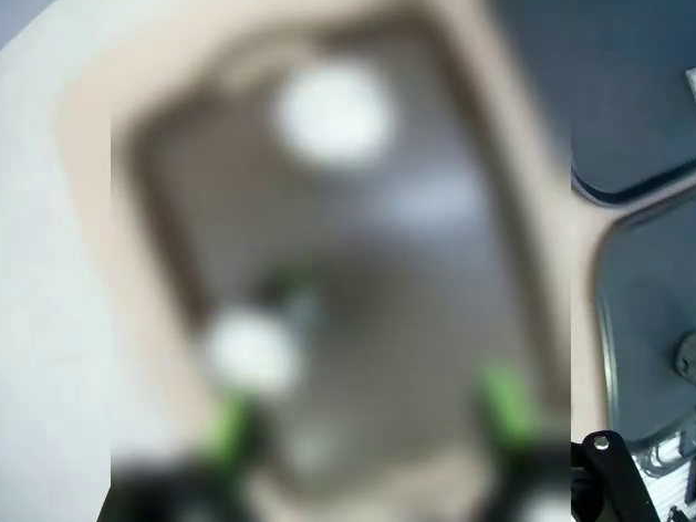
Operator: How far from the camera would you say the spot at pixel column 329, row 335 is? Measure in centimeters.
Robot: Approximately 33 centimeters.
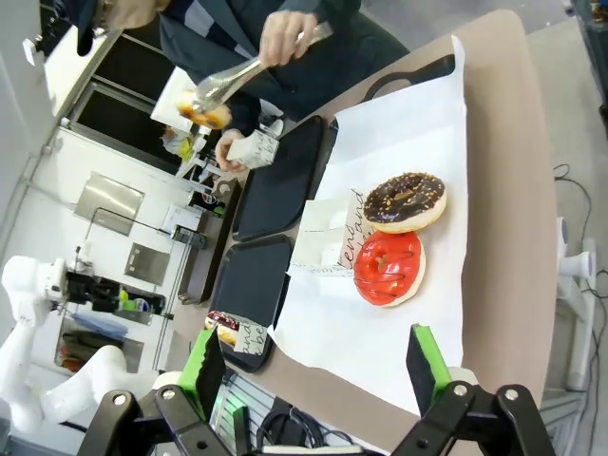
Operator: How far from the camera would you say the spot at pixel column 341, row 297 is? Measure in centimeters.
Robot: Approximately 43 centimeters.
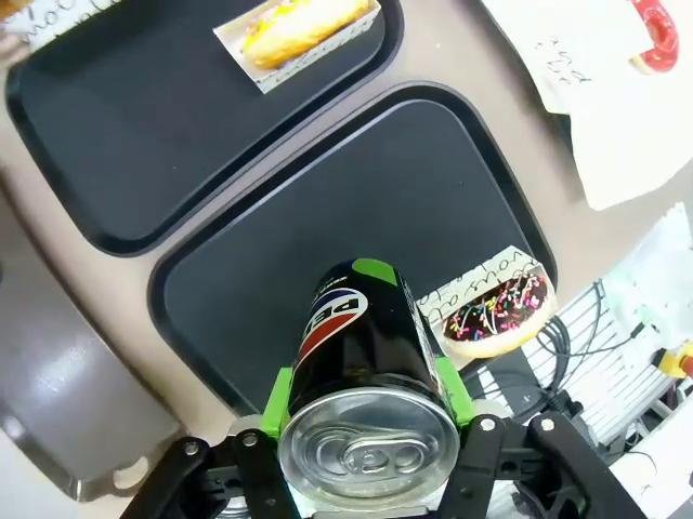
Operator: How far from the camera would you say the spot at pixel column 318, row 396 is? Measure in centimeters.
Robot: Approximately 10 centimeters.
